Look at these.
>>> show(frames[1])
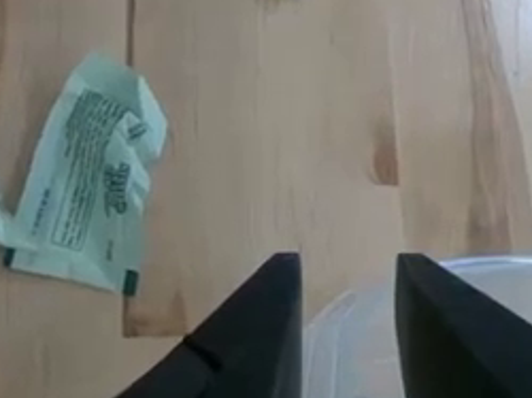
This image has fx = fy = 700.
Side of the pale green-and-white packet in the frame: left.
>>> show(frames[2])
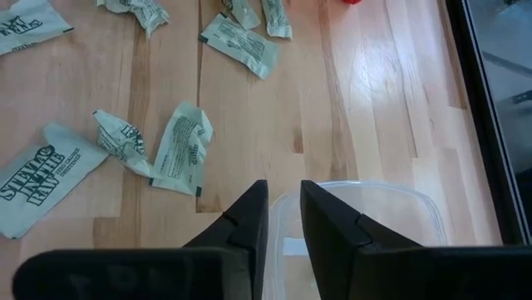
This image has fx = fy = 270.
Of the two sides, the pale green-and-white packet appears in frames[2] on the left.
